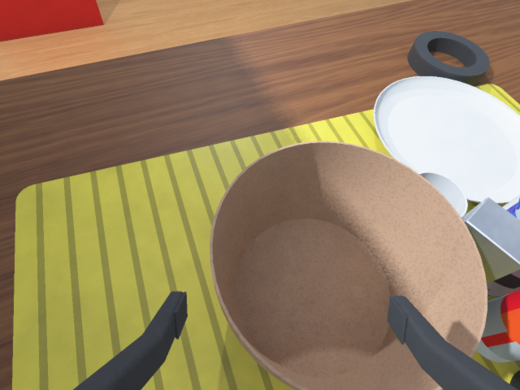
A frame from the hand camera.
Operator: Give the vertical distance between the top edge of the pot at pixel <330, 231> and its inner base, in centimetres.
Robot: 9.7
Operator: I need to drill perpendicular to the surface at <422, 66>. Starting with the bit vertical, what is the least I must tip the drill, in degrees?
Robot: 90
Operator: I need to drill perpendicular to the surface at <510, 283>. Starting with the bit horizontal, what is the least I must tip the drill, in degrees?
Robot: 0
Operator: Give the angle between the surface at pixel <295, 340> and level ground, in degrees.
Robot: 0
